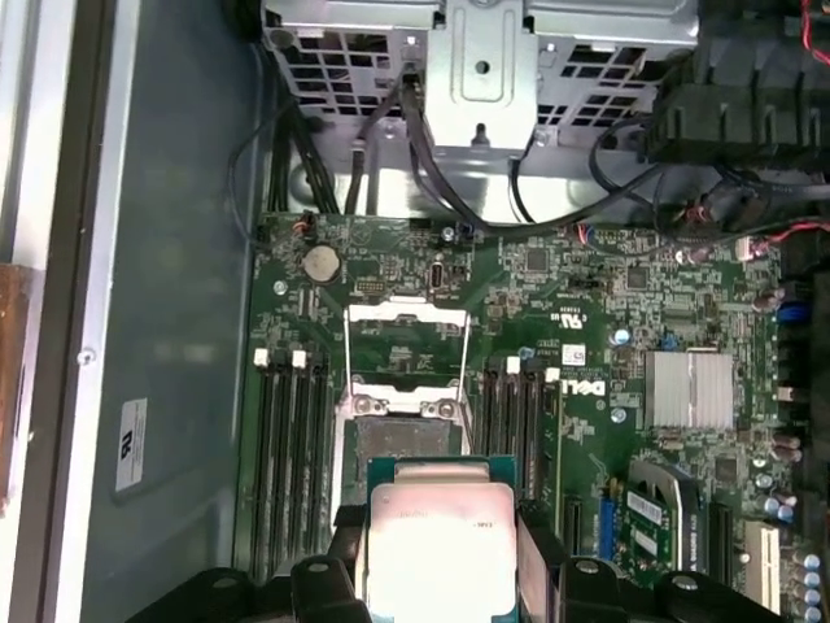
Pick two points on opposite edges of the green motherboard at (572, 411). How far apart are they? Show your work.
Actual size ≈ 30.1 cm
Edges: (244, 394), (776, 422)
Apparent size = √((776 − 244)² + (422 − 394)²) = 533 px
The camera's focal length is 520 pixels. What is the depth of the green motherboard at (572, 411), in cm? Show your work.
Depth = focal length × actual size / apparent size = 520 × 30.1 / 533 = 29.4 cm
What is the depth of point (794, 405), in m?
0.28
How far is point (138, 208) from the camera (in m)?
0.18
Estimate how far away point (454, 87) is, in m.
0.22
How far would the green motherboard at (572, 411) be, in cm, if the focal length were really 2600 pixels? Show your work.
Depth = focal length × actual size / apparent size = 2600 × 30.1 / 533 = 146.8 cm
